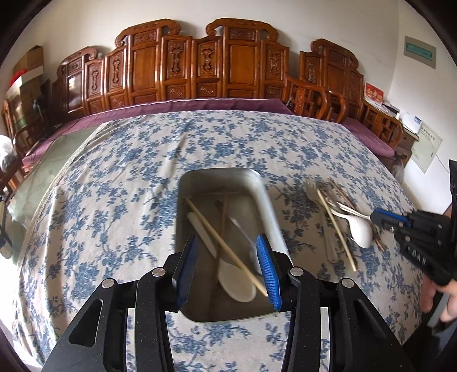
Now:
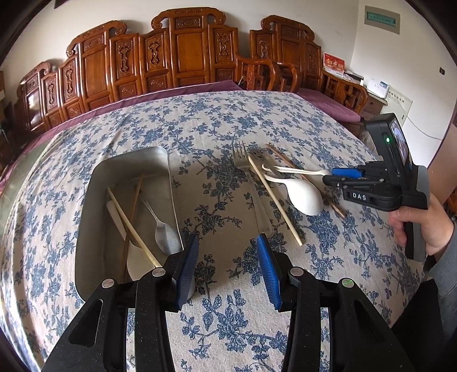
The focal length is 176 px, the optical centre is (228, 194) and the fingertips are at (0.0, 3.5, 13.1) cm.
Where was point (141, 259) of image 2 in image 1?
[235, 277]
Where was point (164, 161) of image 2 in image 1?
[253, 183]
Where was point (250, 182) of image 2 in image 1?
[320, 214]
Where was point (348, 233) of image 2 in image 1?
[385, 264]
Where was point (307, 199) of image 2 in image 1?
[363, 234]
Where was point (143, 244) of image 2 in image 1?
[242, 263]
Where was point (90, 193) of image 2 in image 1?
[178, 204]
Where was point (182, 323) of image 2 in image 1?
[266, 331]
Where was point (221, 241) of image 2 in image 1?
[301, 263]
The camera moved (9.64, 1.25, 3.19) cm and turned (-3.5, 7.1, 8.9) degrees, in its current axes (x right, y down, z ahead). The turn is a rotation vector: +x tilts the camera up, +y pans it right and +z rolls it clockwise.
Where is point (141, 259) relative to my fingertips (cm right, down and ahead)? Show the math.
Match in image 1: (235, 277)
Lens distortion: too large to triangulate
Depth ≈ 16.9 cm
Right of the camera ≈ -9.6 cm
Down from the camera ≈ 7.2 cm
From the fingertips = (right, down, depth) - fingertips = (-9.6, 7.2, 16.9) - (0.0, 3.5, 13.1) = (-9.6, 3.7, 3.8) cm
Between the fingers? no
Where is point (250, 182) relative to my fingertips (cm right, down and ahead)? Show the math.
Match in image 1: (320, 214)
Lens distortion: too large to triangulate
Depth ≈ 27.4 cm
Right of the camera = (x - centre x) * depth / focal length = (250 - 228) * 27.4 / 176 = 3.4 cm
Down from the camera = (y - centre y) * depth / focal length = (182 - 194) * 27.4 / 176 = -1.9 cm
From the fingertips = (right, down, depth) - fingertips = (3.4, -1.9, 27.4) - (0.0, 3.5, 13.1) = (3.4, -5.4, 14.3) cm
Between the fingers? no
